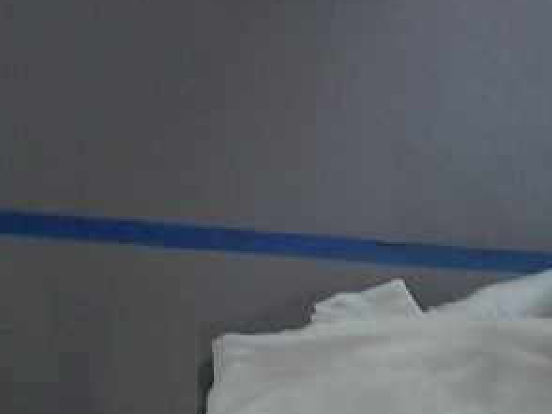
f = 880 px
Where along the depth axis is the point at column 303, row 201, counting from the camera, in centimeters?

The camera is 37.0 cm from the point at column 303, row 201.

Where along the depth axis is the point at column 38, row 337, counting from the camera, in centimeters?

32.7 cm from the camera.

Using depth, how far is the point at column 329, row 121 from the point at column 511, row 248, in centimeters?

Around 9.5 cm, point to point.

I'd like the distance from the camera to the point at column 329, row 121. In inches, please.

Its depth is about 15.4 in.

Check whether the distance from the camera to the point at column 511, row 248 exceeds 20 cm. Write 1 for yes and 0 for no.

1

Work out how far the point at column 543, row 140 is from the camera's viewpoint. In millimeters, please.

399 mm.

